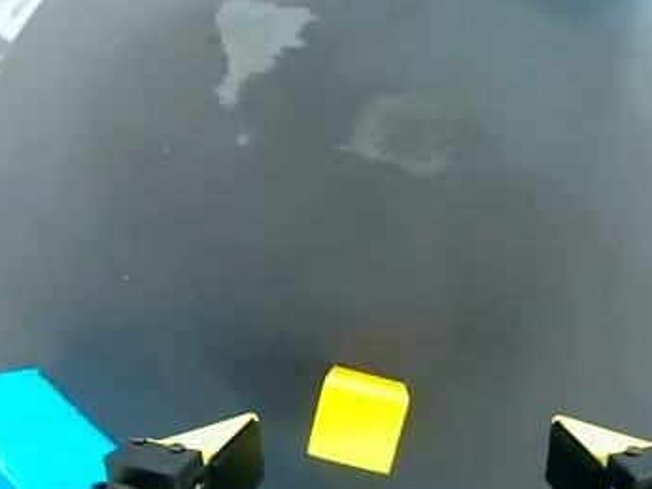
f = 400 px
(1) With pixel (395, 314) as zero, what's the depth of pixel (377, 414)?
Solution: -3.2 centimeters
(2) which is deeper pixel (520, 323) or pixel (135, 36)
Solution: Pixel (135, 36)
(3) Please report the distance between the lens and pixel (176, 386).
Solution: 16.7 centimeters
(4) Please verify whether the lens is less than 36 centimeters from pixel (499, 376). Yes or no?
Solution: Yes
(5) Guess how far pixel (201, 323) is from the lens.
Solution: 17.0 centimeters
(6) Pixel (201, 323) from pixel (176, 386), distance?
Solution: 3.2 centimeters
